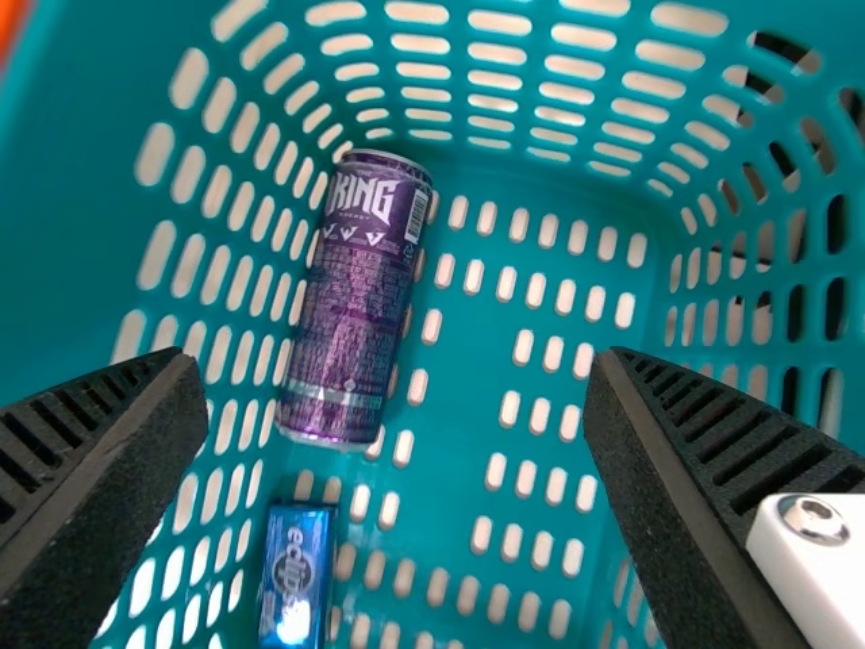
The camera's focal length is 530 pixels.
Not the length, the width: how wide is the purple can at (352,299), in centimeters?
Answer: about 5.4 centimeters
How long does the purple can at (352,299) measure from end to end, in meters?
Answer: about 0.153 meters
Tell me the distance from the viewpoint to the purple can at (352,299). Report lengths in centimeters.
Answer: about 26.9 centimeters
